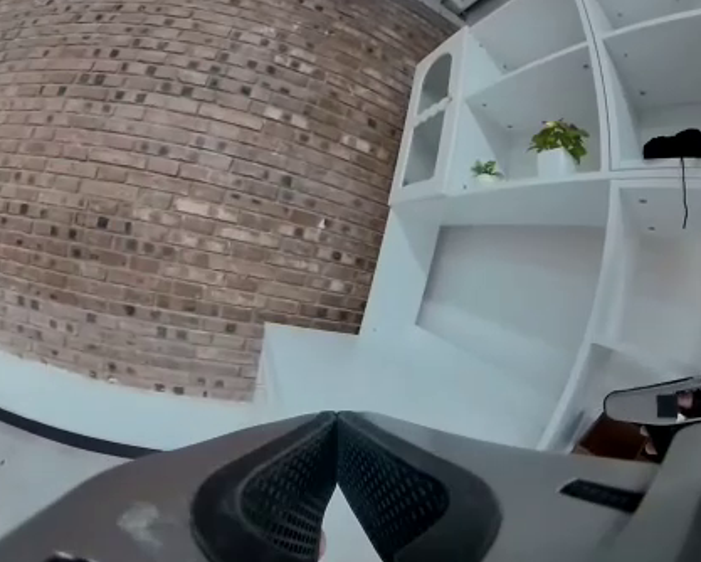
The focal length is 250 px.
**Question:** i need the depth for the spot at pixel (202,337)
(in cm)
**Answer:** 84.7 centimeters

**Question:** The spot at pixel (352,162) or the spot at pixel (548,296): which one is nearer the camera?
**Answer:** the spot at pixel (548,296)

**Question:** How far does the camera sit from the spot at pixel (426,310)? (in cm)
**Answer:** 107.2 centimeters

**Question:** How far back from the lens is the spot at pixel (528,421)? (in cm)
**Answer:** 58.5 centimeters

**Question:** What distance is there between the spot at pixel (528,421) and the spot at pixel (153,121)? (in cm)
**Answer:** 150.9 centimeters

